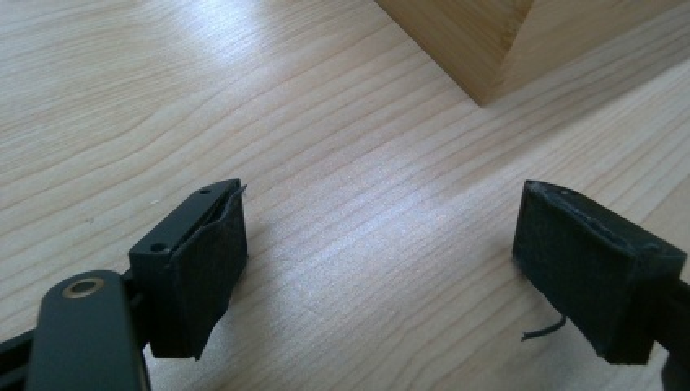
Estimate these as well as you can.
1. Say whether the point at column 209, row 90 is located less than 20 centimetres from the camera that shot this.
yes
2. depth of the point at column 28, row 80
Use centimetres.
Around 13.2 centimetres.
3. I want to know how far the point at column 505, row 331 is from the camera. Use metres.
The point at column 505, row 331 sits about 0.092 metres away.
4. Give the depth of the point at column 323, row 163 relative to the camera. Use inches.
The camera is 4.6 inches from the point at column 323, row 163.
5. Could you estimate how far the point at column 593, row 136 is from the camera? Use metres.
It's 0.120 metres away.
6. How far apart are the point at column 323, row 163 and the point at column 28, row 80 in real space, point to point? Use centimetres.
~11.8 centimetres
